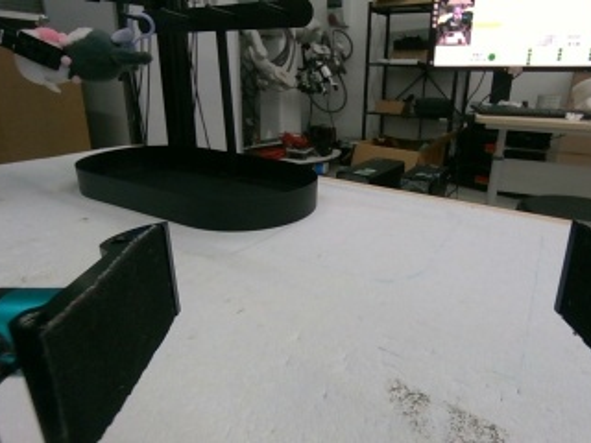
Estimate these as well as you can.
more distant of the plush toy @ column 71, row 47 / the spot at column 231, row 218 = the plush toy @ column 71, row 47
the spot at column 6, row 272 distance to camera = 0.9 ft
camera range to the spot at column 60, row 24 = 7.1 ft
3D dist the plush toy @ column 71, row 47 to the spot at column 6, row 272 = 0.9 ft
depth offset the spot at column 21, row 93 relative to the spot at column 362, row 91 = -4.9 ft
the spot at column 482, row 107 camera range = 4.6 ft
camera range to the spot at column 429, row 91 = 10.1 ft
